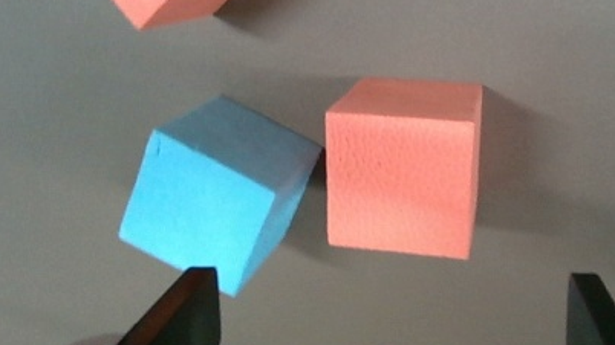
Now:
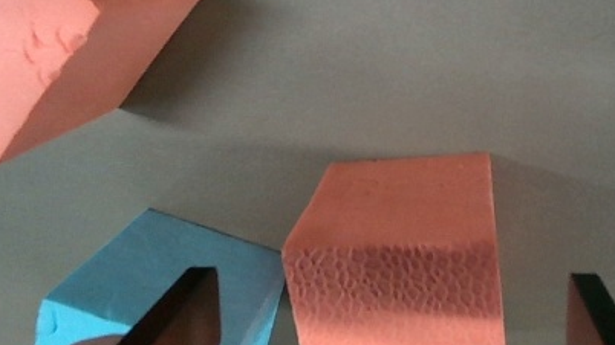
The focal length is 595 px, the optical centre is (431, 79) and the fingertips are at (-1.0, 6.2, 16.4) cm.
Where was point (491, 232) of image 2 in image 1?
[474, 128]
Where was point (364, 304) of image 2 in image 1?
[377, 160]
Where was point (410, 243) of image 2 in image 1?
[415, 122]
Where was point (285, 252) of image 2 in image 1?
[327, 117]
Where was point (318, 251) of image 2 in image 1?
[351, 117]
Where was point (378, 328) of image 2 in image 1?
[383, 179]
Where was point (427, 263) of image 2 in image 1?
[425, 136]
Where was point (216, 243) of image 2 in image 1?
[268, 125]
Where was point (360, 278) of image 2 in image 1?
[377, 140]
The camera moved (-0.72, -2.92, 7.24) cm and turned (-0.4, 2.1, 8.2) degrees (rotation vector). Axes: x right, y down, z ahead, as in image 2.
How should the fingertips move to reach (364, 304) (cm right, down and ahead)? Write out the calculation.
Match in image 1: (377, 160)
Lens distortion: small
Corrected for the turn = (377, 160) rotated by (0.4, -2.1, -8.2) degrees = (367, 165)
Shift in y = 165 - 304 = -139 px
Pixels from centre = 165 - 79 = 86 px
Depth = (focal length * move down - pixels from centre * move ahead) / shift = (595 * (-2.92) - 86 * 7.24) / (-139) = (-1737.4 - 622.64) / (-139) = -2360.04 / (-139) = 17.0 cm
Right of the camera = (x - centre x) * depth / focal length = (364 - 431) * 17.0 / 595 = -1.9 cm
Down from the camera = (y - centre y) * depth / focal length = (304 - 79) * 17.0 / 595 = 6.4 cm
From the fingertips = (right, down, depth) - fingertips = (-1.9, 6.4, 17.0) - (-1.0, 6.2, 16.4) = (-0.9, 0.2, 0.6) cm
Between the fingers? maybe
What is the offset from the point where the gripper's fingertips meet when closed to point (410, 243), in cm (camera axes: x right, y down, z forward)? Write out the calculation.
Match in image 1: (415, 122)
Lens distortion: small
Corrected for the turn = (415, 122) rotated by (0.4, -2.1, -8.2) degrees = (399, 121)
Shift in y = 121 - 243 = -122 px
Pixels from centre = 121 - 79 = 42 px
Depth = (focal length * move down - pixels from centre * move ahead) / shift = (595 * (-2.92) - 42 * 7.24) / (-122) = (-1737.4 - 304.08) / (-122) = -2041.48 / (-122) = 16.7 cm
Right of the camera = (x - centre x) * depth / focal length = (410 - 431) * 16.7 / 595 = -0.6 cm
Down from the camera = (y - centre y) * depth / focal length = (243 - 79) * 16.7 / 595 = 4.6 cm
From the fingertips = (right, down, depth) - fingertips = (-0.6, 4.6, 16.7) - (-1.0, 6.2, 16.4) = (0.4, -1.6, 0.3) cm
Between the fingers? maybe
